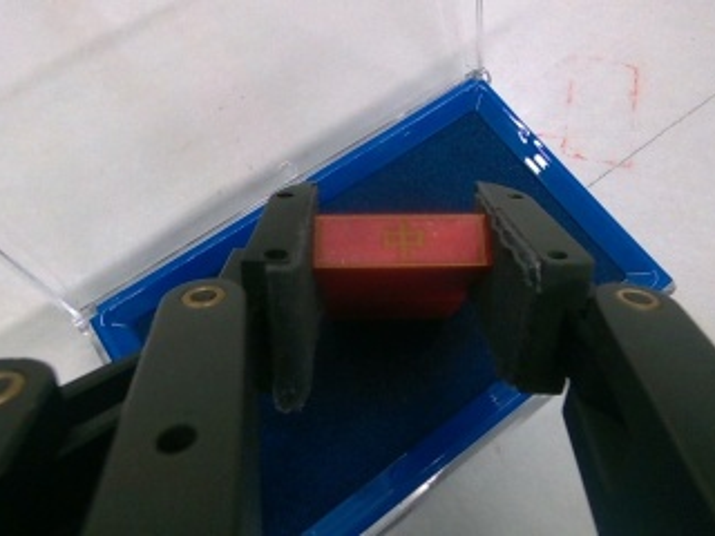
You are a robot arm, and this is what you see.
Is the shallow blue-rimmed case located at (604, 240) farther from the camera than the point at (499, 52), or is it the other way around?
point at (499, 52)

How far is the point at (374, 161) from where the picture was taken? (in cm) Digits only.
14.0

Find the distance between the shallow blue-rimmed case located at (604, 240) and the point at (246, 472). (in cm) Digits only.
11.7

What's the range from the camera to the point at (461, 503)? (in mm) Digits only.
125

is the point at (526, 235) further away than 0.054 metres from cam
yes

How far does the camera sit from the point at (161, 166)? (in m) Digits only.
0.157

